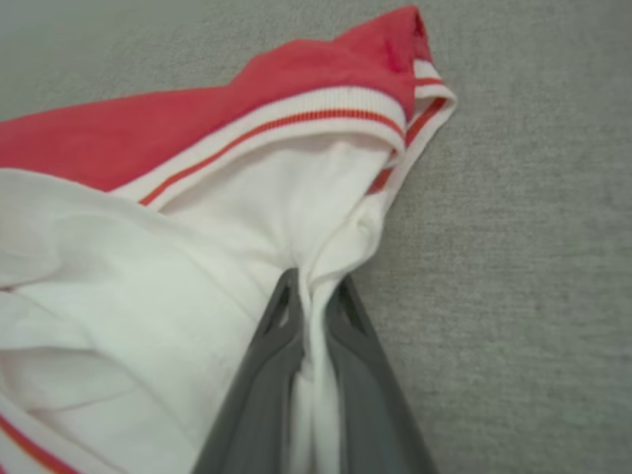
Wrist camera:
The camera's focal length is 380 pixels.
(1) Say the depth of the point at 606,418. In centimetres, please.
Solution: 7.5
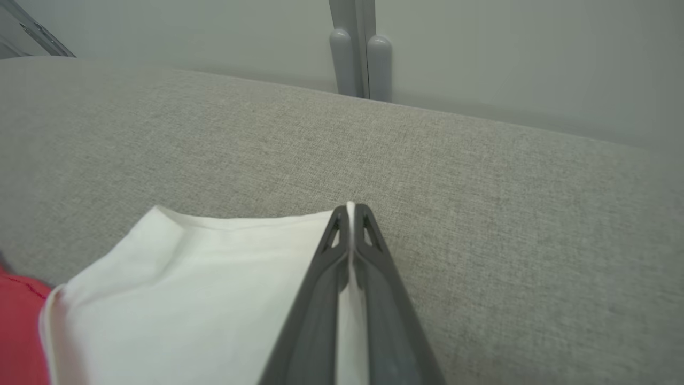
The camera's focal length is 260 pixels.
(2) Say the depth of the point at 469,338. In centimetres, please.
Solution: 11.5
